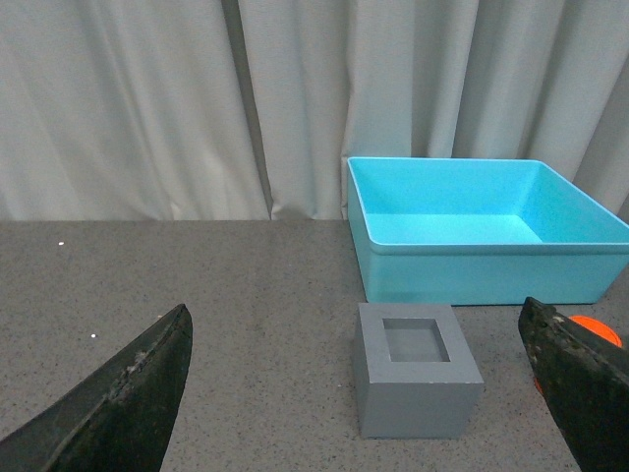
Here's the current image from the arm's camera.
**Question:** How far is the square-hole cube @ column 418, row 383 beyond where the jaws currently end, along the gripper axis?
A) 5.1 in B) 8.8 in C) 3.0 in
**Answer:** A

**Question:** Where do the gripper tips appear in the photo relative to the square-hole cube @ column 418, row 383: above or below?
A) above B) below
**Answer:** A

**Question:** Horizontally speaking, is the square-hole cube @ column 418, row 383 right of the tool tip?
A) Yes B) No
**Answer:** A

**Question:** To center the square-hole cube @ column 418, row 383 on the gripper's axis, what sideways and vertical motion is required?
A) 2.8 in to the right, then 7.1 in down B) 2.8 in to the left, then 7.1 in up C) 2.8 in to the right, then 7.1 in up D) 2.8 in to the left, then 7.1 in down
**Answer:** A

